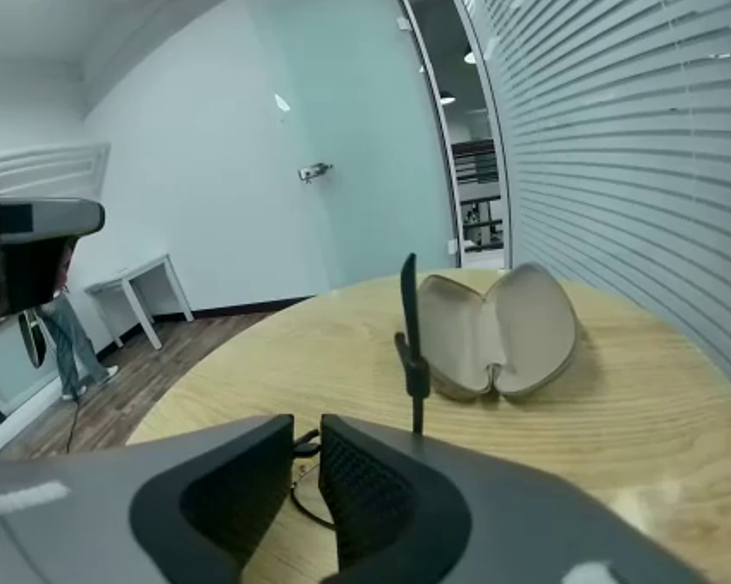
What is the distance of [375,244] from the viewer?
1.732 metres

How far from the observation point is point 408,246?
5.635 feet

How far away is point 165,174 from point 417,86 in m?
1.979

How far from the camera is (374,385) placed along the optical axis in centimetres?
23.5

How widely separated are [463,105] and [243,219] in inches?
73.92

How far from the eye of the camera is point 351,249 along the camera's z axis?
5.778 ft

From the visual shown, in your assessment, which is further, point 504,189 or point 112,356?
point 112,356

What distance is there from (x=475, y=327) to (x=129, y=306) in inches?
123.82

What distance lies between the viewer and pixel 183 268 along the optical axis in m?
1.983

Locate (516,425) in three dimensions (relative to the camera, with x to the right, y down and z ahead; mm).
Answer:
(112, 94, 170)

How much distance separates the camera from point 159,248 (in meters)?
1.912

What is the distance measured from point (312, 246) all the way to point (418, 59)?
1.369 metres

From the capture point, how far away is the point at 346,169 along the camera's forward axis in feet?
5.014

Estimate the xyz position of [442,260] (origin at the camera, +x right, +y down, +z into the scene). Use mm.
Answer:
(516, -208, 1742)

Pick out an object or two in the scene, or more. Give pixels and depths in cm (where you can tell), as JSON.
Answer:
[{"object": "glasses", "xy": [410, 335]}, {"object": "case", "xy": [497, 332], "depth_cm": 24.5}]

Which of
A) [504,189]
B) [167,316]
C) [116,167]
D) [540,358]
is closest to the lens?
[540,358]

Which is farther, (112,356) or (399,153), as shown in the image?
(112,356)

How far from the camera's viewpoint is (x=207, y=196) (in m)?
1.687
